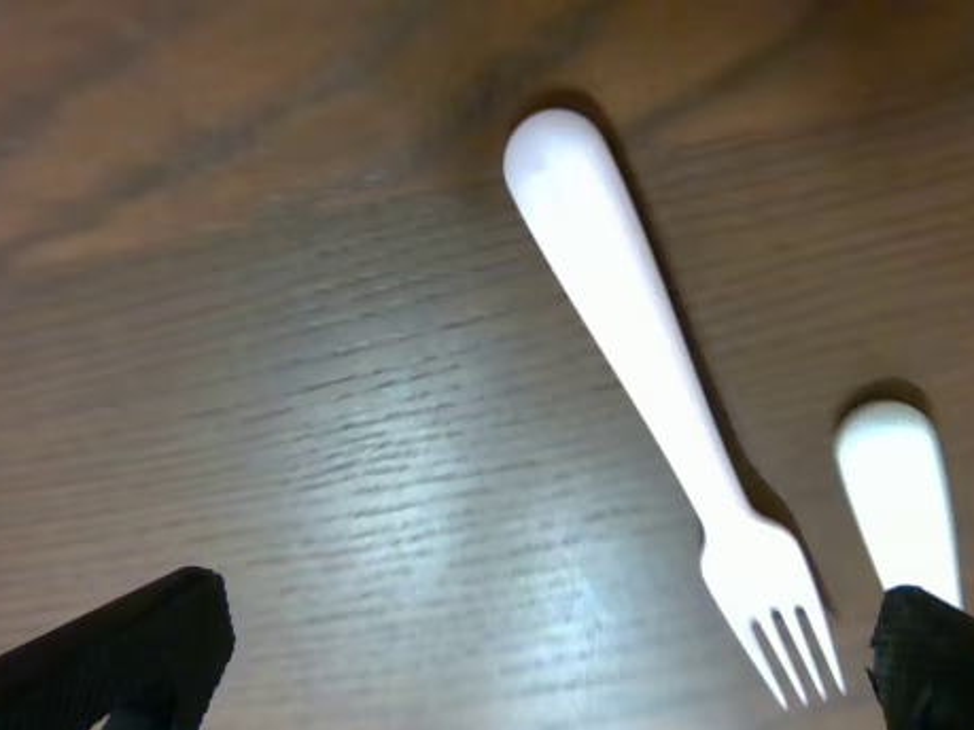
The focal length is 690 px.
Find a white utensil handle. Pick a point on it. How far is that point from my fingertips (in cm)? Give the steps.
Where the fingertips would meet: at (543, 632), depth ≈ 9.5 cm
White utensil handle: at (563, 179), depth ≈ 14.5 cm
Ahead = object depth - fingertip depth = 14.5 - 9.5 = 5.0 cm
Right of the fingertips ≈ 0.4 cm
Down from the fingertips ≈ -7.7 cm
Straight-line distance = sqrt(ahead^2 + right^2 + down^2) = sqrt(5.0^2 + 0.4^2 + (-7.7)^2) = 9.2 cm
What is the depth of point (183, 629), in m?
0.088
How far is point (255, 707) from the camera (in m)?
0.213
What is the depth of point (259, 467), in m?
0.181
